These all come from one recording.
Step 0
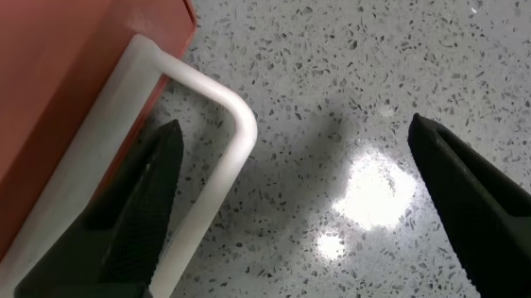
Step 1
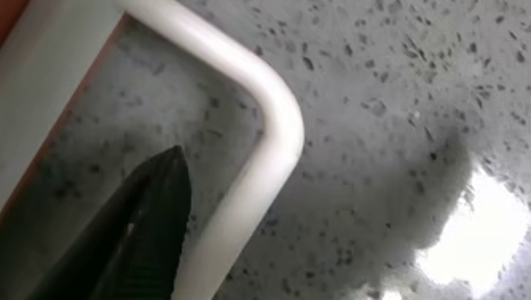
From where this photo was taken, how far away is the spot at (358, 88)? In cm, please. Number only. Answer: 15.0
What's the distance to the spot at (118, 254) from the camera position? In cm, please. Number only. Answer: 9.9
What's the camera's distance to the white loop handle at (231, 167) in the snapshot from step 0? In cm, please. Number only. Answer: 11.6
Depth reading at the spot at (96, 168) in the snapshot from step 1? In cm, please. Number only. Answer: 14.9
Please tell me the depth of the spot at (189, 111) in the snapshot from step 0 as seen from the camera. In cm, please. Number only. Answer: 15.8
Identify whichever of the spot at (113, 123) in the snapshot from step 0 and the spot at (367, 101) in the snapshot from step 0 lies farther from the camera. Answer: spot at (367, 101) in the snapshot from step 0
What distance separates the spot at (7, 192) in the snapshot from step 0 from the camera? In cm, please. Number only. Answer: 8.4
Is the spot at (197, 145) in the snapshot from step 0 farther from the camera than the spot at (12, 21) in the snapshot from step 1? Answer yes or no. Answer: Yes
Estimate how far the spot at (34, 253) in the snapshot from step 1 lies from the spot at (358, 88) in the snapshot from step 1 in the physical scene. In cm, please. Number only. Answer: 10.1
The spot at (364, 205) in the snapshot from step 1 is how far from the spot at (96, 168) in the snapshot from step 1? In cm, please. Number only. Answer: 7.6
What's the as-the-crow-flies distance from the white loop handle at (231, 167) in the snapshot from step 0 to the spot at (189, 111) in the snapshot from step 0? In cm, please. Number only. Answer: 5.6
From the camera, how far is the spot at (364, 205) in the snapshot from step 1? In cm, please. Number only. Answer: 15.1
